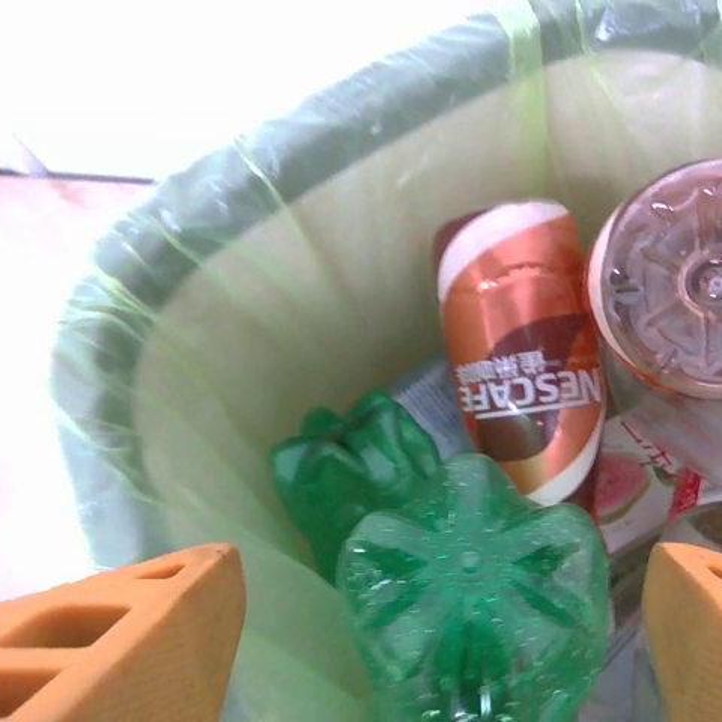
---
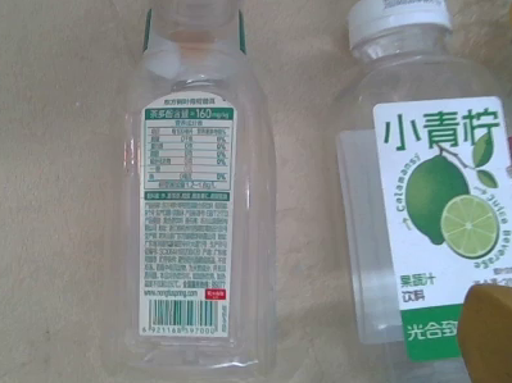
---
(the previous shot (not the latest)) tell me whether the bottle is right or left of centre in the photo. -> Right
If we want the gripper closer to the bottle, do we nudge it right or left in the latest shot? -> Right
